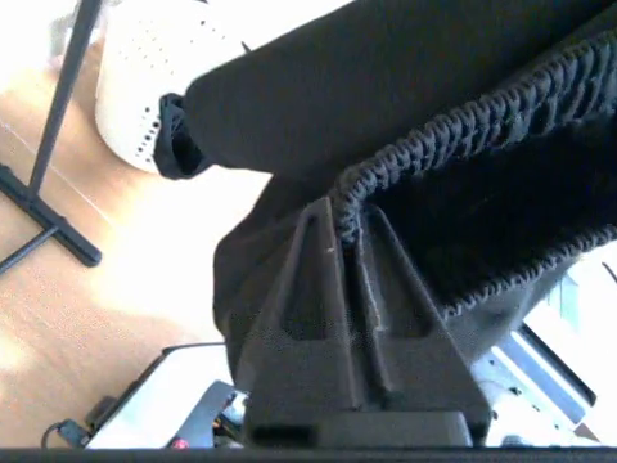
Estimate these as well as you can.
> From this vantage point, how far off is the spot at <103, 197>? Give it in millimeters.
~1094 millimeters.
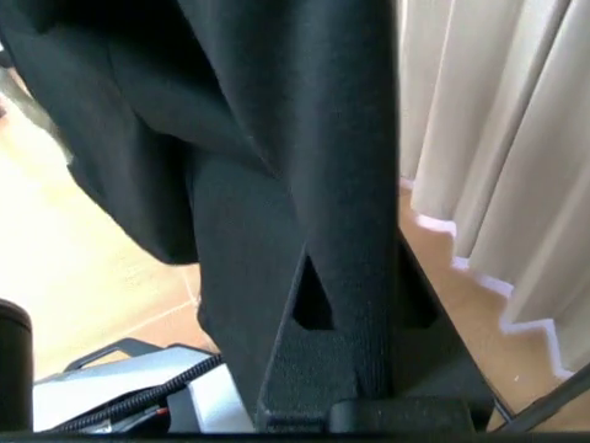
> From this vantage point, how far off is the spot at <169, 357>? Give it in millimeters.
~806 millimeters.
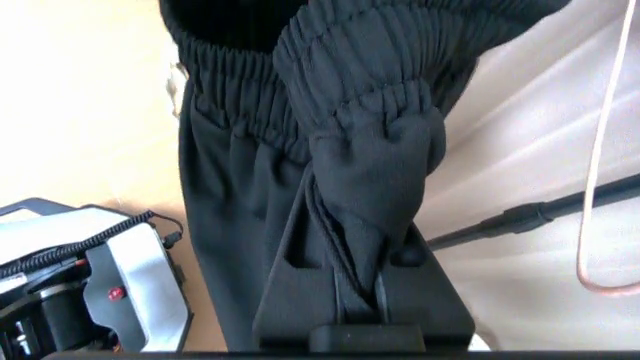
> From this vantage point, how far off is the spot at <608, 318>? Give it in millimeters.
~693 millimeters.
